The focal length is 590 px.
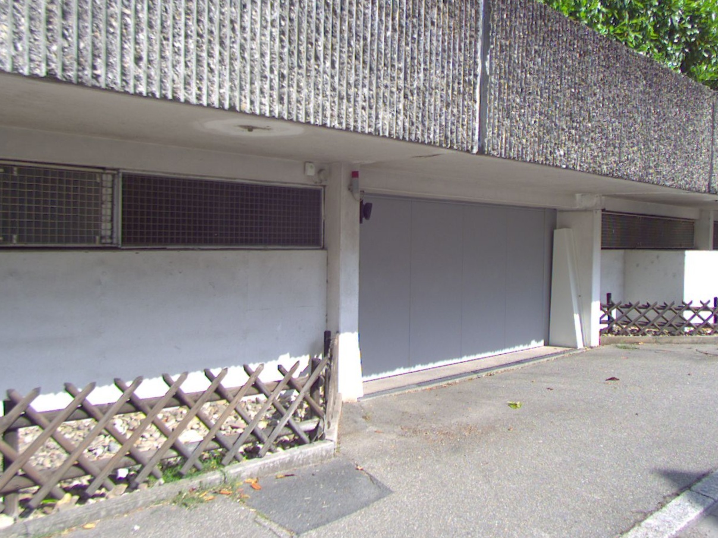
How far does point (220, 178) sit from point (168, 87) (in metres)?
2.25

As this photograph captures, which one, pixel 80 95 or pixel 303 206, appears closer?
pixel 80 95

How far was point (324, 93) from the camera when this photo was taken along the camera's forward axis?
11.5 feet

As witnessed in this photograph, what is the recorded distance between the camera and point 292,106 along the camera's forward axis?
3.32 m

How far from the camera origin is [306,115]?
3393 millimetres

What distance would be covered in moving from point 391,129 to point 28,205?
101 inches

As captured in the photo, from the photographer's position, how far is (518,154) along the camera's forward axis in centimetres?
487

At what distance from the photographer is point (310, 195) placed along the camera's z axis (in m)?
5.83

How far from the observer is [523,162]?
5.47 m

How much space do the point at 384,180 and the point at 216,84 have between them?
3.41m

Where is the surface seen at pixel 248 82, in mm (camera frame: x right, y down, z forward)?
(-596, -968, 3130)

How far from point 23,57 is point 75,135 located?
1915 mm

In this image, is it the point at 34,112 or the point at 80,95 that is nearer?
the point at 80,95

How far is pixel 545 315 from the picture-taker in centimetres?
927

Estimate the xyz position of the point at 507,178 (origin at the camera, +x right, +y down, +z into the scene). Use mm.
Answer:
(1786, -1051, 7101)

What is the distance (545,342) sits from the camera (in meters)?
9.25

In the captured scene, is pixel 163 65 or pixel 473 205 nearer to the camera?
pixel 163 65

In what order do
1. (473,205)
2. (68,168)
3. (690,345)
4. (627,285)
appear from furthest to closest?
(627,285) > (690,345) > (473,205) > (68,168)

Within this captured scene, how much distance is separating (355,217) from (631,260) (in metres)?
6.36

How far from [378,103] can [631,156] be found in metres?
3.65

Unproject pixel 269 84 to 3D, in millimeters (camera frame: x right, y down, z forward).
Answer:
(-497, -984, 3213)

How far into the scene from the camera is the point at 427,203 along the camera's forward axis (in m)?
7.31

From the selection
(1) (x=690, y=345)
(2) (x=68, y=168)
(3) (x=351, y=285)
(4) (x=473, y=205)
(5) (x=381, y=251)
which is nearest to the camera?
(2) (x=68, y=168)
